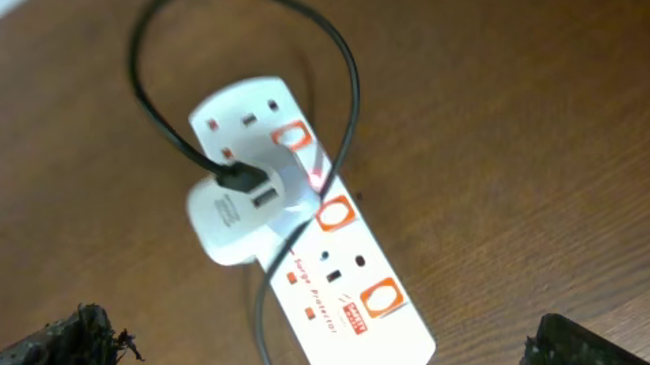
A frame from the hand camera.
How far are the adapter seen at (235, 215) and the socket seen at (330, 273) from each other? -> 0.06 m
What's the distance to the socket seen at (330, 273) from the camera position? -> 0.25 m
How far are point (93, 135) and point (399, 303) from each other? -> 0.25 m
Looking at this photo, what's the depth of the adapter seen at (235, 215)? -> 0.23 m
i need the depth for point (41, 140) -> 0.34 m
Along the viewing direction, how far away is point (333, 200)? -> 0.26 m
